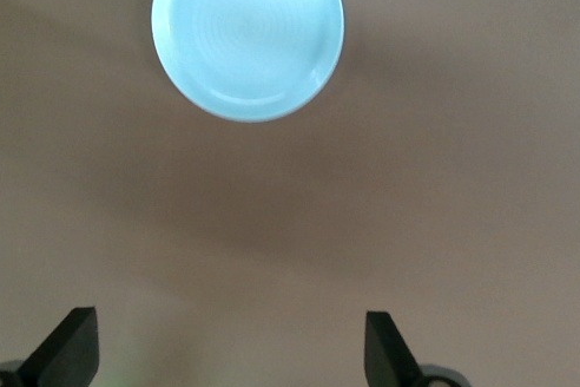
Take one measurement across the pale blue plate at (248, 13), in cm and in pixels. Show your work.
Real size ≈ 18.6 cm
Edges: (152, 21), (343, 21)
Size in pixels = 343 - 152 = 191 px
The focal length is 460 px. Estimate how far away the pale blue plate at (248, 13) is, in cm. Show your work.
Distance from the camera = focal length · real size / size in pixels = 460 · 18.6 / 191 = 44.8 cm
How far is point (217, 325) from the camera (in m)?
0.61
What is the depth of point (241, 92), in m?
0.48
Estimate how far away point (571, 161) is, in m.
0.49
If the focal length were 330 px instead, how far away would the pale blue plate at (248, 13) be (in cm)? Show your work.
Distance from the camera = focal length · real size / size in pixels = 330 · 18.6 / 191 = 32.1 cm
